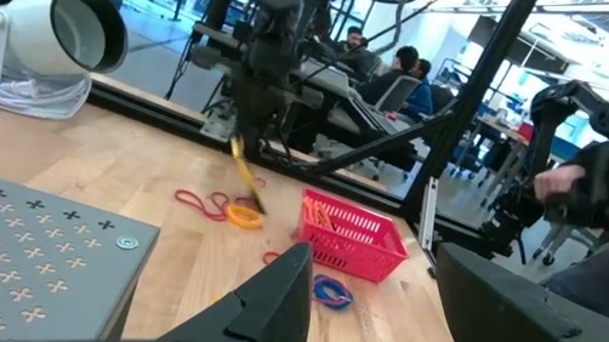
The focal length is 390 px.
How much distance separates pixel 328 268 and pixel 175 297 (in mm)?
211

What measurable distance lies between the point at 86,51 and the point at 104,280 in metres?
0.545

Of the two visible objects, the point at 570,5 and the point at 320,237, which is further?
the point at 570,5

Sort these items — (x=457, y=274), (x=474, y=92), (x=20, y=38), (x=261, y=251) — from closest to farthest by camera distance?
(x=457, y=274) < (x=261, y=251) < (x=20, y=38) < (x=474, y=92)

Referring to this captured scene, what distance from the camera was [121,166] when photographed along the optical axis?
1.808 ft

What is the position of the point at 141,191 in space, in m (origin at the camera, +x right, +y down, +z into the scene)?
(-0.205, 0.026, 0.515)

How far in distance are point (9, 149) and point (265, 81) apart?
12.07 inches

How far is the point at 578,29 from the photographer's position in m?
3.708

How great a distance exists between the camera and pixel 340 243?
501 millimetres

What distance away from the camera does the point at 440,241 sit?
793 millimetres

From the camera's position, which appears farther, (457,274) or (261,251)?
(261,251)

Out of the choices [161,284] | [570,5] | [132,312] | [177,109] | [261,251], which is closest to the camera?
[132,312]

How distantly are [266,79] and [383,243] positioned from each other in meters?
0.290

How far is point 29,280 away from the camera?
15.9 cm

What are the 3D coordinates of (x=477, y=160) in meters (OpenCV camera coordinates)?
(1.926, -0.116, 4.218)

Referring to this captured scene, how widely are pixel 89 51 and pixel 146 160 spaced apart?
0.184m

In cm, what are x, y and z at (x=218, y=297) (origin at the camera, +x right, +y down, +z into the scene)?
(-8.3, 12.5, 39.0)

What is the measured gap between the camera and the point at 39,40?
53.5 cm

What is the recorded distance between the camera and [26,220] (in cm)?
18.8

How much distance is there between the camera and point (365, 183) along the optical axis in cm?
86.8

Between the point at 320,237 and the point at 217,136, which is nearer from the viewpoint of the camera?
the point at 320,237

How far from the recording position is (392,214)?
79.8 cm

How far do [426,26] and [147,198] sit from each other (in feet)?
14.142
